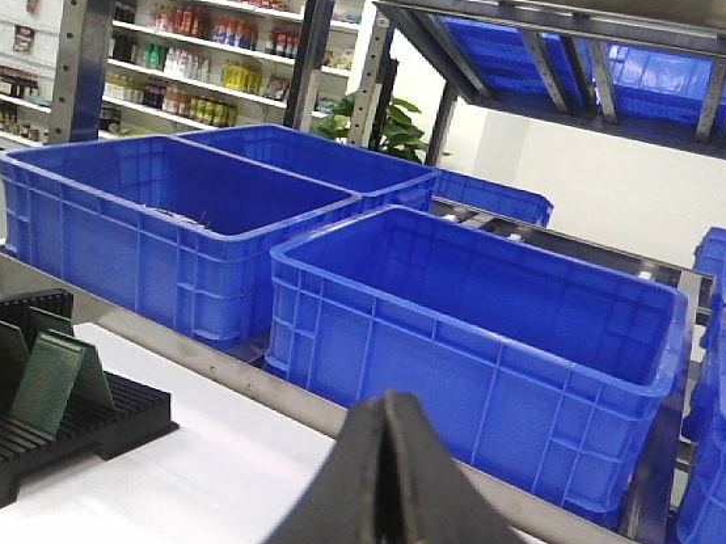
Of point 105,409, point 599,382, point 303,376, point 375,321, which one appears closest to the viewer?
point 599,382

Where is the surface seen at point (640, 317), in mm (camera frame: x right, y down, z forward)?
(360, 60, 838)

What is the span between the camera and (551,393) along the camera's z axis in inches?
23.57

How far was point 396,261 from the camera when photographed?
0.982 metres

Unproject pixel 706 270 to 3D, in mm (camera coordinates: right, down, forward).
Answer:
(901, -3, 1691)

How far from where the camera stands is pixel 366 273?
0.950 metres

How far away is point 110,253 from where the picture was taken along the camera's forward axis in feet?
2.766

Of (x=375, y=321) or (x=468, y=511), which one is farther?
(x=375, y=321)

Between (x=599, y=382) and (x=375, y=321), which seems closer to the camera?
(x=599, y=382)

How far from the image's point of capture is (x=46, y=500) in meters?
0.526

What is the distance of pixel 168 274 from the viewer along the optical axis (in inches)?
31.58

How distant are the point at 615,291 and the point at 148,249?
1.968 ft

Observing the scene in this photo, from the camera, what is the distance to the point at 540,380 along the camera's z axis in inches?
23.61

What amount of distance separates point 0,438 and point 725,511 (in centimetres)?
60.9

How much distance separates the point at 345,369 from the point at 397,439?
2.041 ft

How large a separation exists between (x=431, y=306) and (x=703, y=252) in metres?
1.116

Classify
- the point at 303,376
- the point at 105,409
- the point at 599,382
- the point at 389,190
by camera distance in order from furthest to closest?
the point at 389,190 → the point at 303,376 → the point at 105,409 → the point at 599,382

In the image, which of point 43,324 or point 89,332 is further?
point 89,332

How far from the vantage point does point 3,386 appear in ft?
2.028

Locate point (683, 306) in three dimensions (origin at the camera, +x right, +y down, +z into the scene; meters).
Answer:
(0.381, 0.040, 0.767)

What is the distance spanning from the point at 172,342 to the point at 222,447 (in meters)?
0.210

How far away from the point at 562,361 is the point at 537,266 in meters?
0.318

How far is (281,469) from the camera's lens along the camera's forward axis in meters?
0.640
